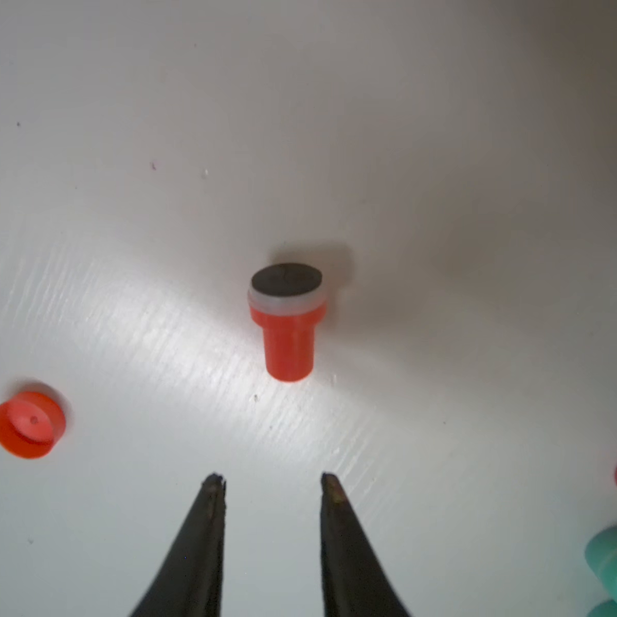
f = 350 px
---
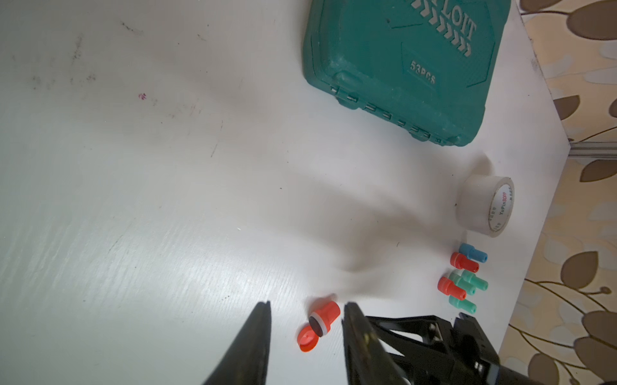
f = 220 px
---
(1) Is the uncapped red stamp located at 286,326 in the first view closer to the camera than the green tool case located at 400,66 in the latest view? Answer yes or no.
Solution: yes
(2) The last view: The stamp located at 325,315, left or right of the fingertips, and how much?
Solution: right: 22 mm
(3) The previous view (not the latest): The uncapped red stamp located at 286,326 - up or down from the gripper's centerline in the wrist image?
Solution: up
